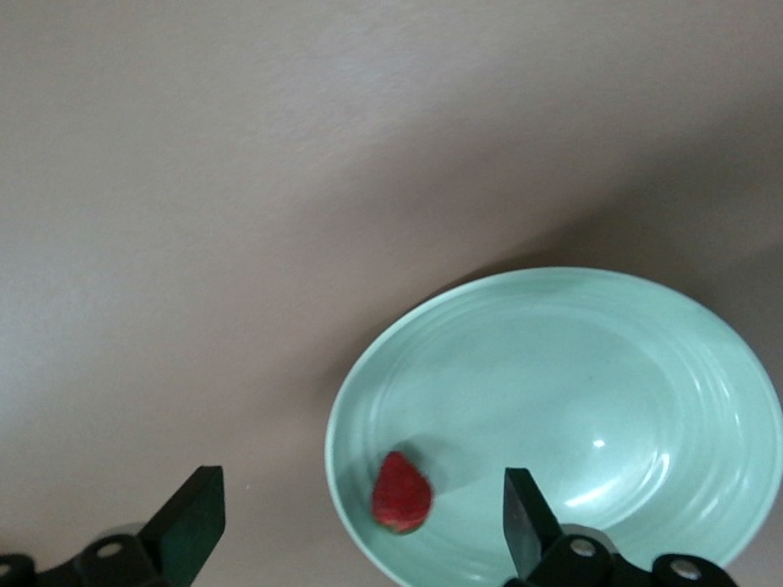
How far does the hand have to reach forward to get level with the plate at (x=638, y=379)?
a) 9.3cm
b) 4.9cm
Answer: b) 4.9cm
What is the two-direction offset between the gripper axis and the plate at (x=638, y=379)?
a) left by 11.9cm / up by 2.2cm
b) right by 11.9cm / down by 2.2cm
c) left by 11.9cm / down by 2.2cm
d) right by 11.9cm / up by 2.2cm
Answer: d) right by 11.9cm / up by 2.2cm
